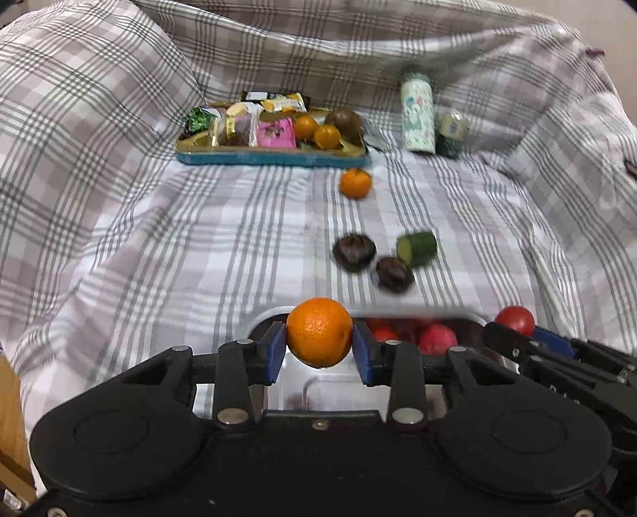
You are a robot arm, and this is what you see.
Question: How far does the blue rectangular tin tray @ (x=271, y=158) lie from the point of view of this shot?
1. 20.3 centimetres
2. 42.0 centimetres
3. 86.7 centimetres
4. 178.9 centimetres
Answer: 2

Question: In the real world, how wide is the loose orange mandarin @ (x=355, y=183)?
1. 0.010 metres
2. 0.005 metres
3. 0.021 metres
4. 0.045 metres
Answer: 4

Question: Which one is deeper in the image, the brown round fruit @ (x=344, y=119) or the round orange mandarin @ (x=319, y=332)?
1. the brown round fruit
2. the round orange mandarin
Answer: 1

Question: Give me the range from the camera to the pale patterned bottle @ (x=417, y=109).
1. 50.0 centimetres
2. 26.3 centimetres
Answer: 1

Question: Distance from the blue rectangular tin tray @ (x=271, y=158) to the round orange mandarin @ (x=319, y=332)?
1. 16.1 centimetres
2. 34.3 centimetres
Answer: 2

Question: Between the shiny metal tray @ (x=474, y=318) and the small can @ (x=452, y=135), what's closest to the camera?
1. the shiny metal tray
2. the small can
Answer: 1

